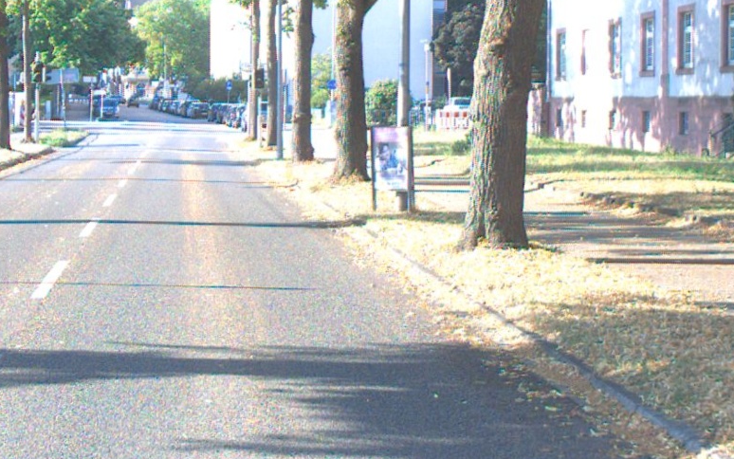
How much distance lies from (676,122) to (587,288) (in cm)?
3642

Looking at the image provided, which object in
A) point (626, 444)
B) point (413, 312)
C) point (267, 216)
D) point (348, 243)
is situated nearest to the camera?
point (626, 444)

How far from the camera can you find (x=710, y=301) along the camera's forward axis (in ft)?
41.0

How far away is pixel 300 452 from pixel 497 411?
1.51 metres

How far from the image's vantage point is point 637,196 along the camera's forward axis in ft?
80.1

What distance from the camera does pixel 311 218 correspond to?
23.0 meters

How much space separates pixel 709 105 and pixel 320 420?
39.1 meters

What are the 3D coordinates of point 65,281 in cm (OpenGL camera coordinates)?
(-278, -46, -1405)

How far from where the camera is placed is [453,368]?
381 inches

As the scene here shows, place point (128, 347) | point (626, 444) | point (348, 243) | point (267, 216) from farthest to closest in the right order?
point (267, 216)
point (348, 243)
point (128, 347)
point (626, 444)

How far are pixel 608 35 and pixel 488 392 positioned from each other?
47906 mm

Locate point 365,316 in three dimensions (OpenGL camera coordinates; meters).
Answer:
(-0.02, -0.64, -11.94)

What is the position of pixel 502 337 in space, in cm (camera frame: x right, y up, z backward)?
(93, -71, -1091)

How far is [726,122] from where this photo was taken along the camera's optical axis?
145ft

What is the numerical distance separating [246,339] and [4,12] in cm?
3531

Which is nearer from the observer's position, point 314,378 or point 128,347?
point 314,378

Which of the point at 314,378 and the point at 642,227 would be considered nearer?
the point at 314,378

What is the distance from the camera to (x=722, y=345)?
9.83m

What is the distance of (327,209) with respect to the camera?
81.9 feet

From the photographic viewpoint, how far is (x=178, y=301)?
1270 cm

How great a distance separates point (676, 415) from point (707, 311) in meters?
3.98

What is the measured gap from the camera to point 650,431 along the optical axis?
7605mm

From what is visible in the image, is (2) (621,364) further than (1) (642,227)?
No
